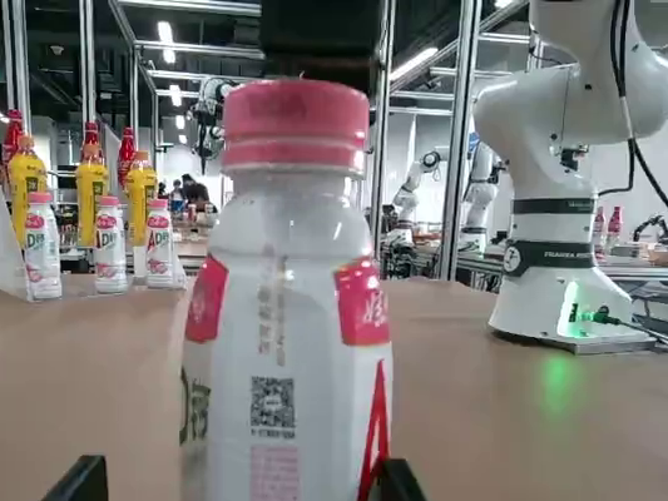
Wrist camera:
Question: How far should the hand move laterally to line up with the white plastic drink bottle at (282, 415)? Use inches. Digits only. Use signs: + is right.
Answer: 0.5

